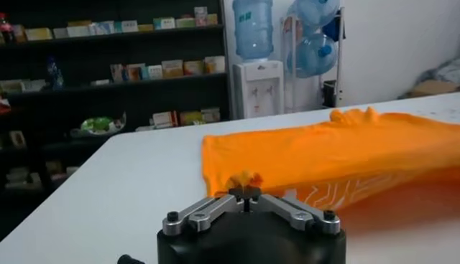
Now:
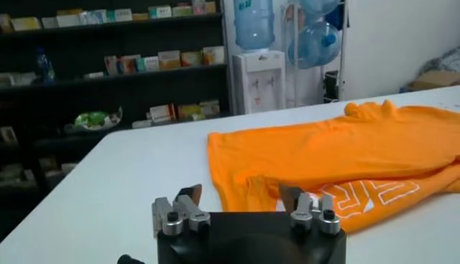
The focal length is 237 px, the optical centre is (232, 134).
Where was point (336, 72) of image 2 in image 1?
[333, 82]
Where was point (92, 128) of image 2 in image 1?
[97, 133]
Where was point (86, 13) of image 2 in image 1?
[95, 24]
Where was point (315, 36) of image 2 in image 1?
[312, 47]
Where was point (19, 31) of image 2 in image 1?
[31, 40]
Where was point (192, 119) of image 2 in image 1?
[192, 125]
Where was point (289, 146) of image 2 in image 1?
[275, 148]
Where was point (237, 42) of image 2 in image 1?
[237, 52]
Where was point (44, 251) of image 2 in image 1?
[56, 230]
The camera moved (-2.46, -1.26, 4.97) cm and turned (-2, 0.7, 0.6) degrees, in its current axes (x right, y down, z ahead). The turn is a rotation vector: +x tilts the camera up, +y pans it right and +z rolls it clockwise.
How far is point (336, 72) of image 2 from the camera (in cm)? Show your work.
Same point in image 1: (333, 82)
Lens distortion: small
Without the rotation = (333, 82) rotated by (2, -0.7, -0.6) degrees = (330, 73)
Disparity in x = 330 - 336 = -6 px, too small to triangulate
Depth by eye: about 187.4 cm
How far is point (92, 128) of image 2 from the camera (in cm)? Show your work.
Same point in image 1: (97, 133)
Lens distortion: small
Without the rotation = (97, 133) rotated by (2, -0.7, -0.6) degrees = (93, 126)
Disparity in y = 126 - 128 = -2 px, too small to triangulate
Depth by eye: about 159.9 cm
